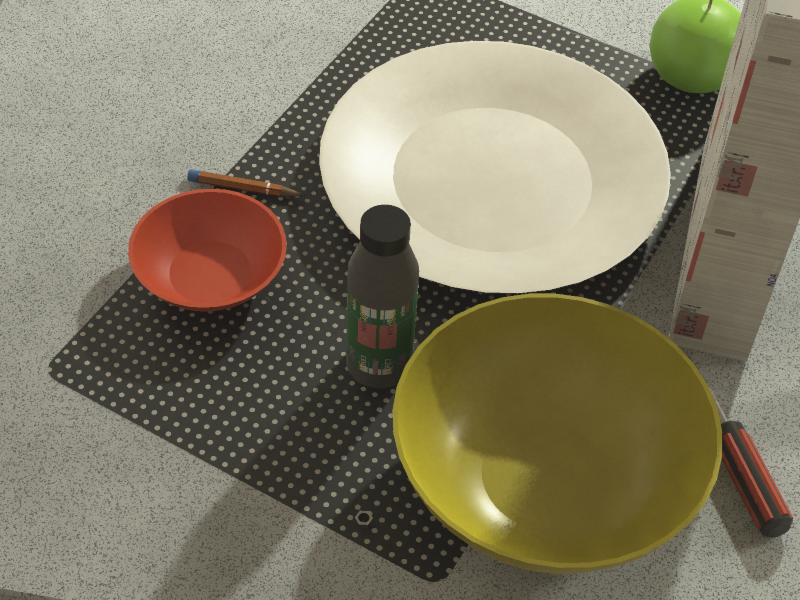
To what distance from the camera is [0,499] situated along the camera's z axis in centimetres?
89.7

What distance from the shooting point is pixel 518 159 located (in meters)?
1.092

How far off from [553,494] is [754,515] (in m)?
0.123

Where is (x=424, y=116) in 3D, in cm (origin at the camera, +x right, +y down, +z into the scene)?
(1.9, -14.0, 111.5)

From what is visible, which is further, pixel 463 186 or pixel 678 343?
pixel 463 186

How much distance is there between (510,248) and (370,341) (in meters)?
0.162

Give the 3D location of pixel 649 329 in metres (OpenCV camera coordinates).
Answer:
(0.156, 0.019, 0.919)

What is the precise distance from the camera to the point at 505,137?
1106mm

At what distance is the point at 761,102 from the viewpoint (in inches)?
32.08

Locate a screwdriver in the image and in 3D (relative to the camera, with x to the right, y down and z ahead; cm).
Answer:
(752, 478), at (21.7, 11.0, 90.2)

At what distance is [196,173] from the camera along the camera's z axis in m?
1.064

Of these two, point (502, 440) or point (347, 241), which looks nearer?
point (502, 440)

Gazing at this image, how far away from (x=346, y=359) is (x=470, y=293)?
10.5cm

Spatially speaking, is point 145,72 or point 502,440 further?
point 145,72

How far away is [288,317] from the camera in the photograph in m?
0.994

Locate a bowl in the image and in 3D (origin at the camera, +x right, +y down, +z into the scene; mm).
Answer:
[557,432], at (101, 85, 938)

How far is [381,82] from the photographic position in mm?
1115

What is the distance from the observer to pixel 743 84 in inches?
31.86

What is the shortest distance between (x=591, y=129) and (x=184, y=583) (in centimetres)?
46.9
